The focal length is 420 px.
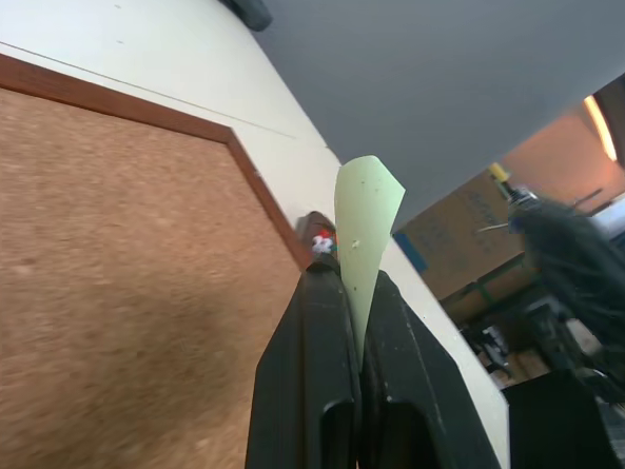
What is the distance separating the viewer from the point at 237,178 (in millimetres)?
270

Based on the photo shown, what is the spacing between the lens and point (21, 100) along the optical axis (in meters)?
0.162

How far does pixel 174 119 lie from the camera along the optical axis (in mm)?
246

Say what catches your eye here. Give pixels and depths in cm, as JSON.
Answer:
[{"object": "green note", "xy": [360, 229], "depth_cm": 7.7}, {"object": "reddish-brown tray", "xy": [315, 227], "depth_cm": 31.7}]

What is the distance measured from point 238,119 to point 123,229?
0.230 meters

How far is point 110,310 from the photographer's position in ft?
0.448

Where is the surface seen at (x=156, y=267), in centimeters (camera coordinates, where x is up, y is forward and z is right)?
(-1.3, 16.5, -6.2)

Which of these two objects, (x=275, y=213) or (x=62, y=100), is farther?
(x=275, y=213)

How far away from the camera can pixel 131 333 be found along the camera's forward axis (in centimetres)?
13.8

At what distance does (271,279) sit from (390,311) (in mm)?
161

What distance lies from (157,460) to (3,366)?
4.9 centimetres

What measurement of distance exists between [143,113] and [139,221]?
0.081m

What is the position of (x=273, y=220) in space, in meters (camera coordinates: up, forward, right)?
(0.009, 0.273, -0.026)

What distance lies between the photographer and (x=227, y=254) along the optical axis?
209 millimetres

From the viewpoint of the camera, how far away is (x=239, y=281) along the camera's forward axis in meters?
0.204

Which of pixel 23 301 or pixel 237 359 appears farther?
pixel 237 359

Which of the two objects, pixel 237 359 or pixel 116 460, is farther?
pixel 237 359

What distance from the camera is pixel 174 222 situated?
0.626 ft
